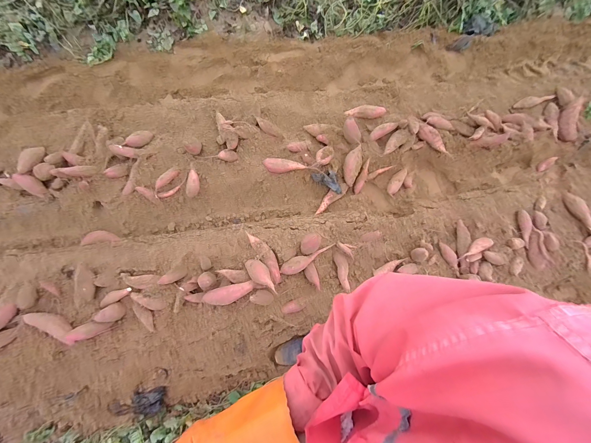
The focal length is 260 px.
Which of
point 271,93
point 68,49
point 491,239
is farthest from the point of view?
point 68,49

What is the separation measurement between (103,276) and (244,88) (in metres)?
1.309

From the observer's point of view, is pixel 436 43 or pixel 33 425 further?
pixel 436 43

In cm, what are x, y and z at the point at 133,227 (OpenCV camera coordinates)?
(-84.5, 3.0, 136.5)

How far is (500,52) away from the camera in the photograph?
1.758 meters

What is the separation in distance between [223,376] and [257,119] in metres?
1.277

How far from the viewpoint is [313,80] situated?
5.604 ft

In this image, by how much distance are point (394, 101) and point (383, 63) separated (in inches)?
16.65

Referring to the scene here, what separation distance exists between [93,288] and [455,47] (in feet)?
8.282

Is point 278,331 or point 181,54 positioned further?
point 181,54

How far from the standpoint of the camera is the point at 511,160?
5.135 feet

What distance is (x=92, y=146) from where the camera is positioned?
4.502 ft

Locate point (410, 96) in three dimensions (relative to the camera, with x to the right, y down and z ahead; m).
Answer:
(0.676, -0.737, 1.538)

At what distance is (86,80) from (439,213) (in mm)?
2240

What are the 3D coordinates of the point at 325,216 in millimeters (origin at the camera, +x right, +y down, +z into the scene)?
(160, -28, 1368)

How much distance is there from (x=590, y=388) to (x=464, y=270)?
1355mm

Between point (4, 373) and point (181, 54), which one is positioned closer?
point (4, 373)

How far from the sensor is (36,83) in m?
1.650

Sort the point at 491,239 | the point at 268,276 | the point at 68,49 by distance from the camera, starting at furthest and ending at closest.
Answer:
the point at 68,49, the point at 491,239, the point at 268,276

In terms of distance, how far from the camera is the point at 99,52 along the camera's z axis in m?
1.658

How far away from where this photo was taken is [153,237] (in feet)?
4.253

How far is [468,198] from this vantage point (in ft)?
4.575

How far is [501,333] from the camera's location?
0.163 m
